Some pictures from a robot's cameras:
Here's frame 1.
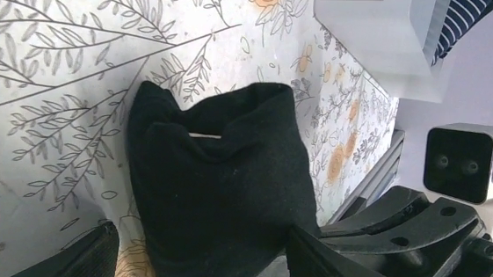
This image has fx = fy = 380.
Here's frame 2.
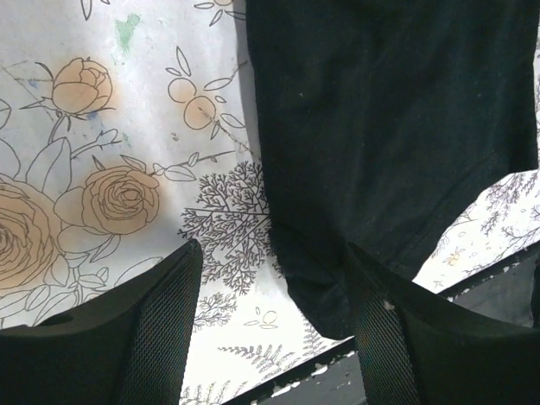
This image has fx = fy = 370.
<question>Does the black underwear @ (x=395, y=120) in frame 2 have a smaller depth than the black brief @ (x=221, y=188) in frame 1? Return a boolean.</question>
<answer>False</answer>
